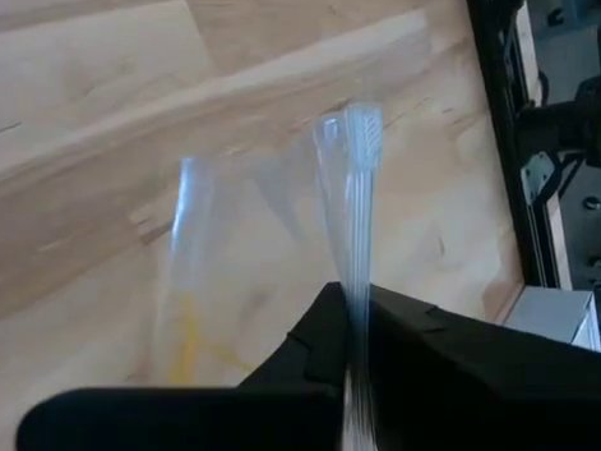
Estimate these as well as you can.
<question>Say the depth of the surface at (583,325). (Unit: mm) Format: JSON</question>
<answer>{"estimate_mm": 470}</answer>
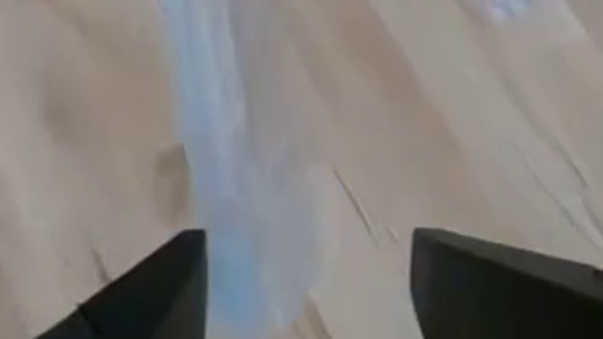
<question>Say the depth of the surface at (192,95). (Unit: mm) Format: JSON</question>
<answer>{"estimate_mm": 266}</answer>
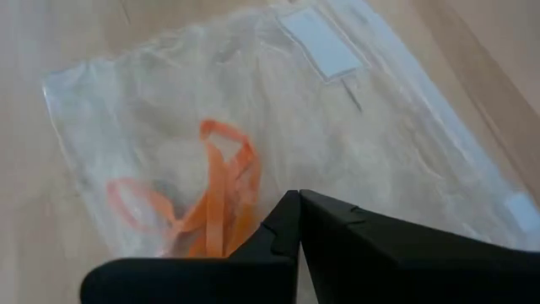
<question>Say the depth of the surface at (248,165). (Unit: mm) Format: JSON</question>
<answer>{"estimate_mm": 122}</answer>
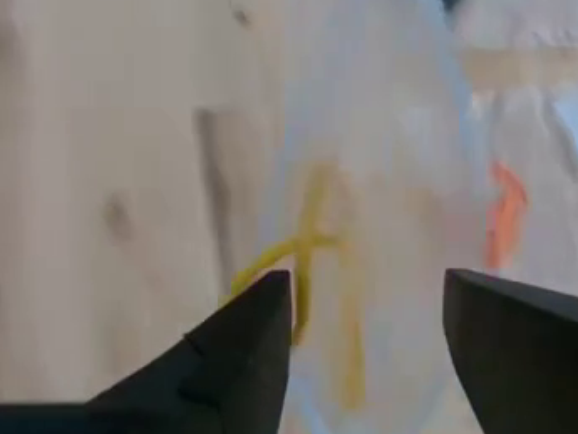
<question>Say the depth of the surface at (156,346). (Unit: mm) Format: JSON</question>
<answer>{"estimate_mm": 293}</answer>
